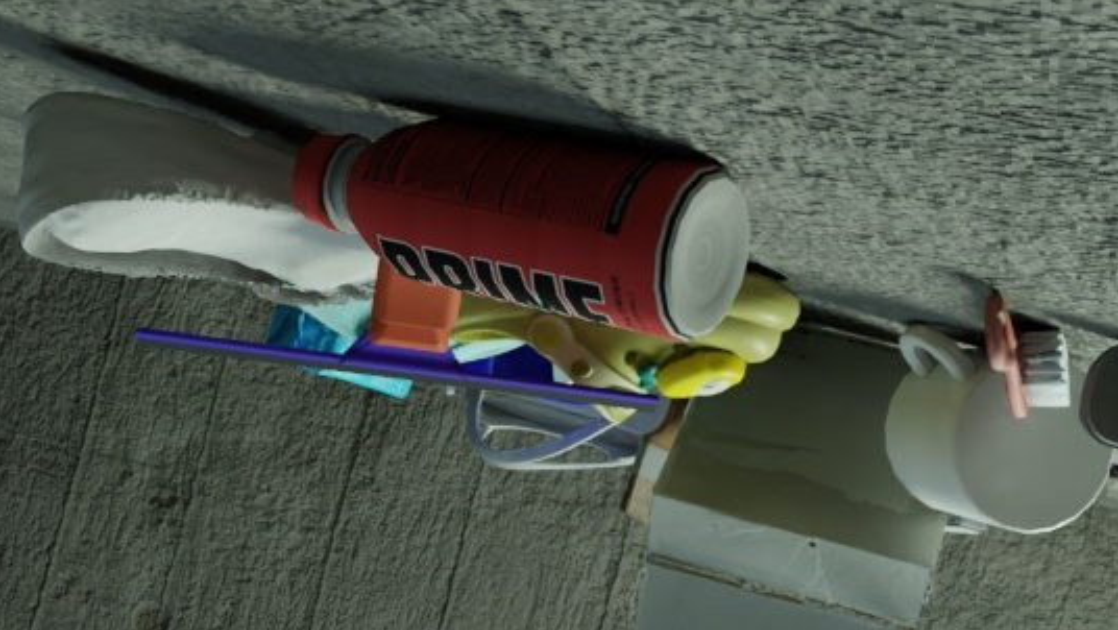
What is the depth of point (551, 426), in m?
1.42
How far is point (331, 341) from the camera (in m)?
1.22
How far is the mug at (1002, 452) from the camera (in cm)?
101.2
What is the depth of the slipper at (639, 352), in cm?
96.4
